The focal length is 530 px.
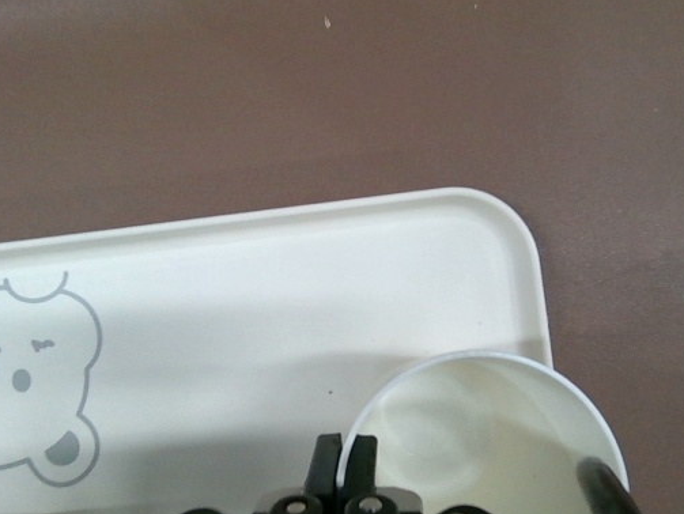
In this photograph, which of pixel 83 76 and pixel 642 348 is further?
pixel 83 76

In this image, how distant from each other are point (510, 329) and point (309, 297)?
0.275 feet

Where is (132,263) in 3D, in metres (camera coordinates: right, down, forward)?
(-0.089, 0.003, 0.232)

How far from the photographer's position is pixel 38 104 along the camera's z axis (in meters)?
0.25

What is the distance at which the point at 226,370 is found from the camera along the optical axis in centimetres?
22.3

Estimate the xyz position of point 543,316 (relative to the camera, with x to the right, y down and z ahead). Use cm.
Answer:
(8.1, 2.4, 20.5)

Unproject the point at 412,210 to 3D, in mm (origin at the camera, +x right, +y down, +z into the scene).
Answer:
(30, -19, 218)

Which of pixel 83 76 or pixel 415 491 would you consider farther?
pixel 83 76

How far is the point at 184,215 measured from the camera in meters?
0.23

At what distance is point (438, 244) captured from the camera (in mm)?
215

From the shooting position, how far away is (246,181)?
0.23 m

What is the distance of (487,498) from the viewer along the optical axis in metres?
0.19

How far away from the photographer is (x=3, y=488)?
0.23m

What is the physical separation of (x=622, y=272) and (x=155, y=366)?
0.20 metres

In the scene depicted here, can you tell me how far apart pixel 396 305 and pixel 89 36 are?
0.18 meters

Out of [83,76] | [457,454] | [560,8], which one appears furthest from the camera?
[83,76]

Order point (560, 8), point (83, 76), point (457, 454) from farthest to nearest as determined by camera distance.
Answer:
point (83, 76), point (560, 8), point (457, 454)

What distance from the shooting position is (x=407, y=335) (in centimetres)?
21.4

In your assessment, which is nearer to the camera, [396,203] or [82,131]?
[396,203]

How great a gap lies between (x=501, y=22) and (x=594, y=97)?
52mm

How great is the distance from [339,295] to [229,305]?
0.05 m

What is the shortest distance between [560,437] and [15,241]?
0.776ft

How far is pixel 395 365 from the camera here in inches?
8.43
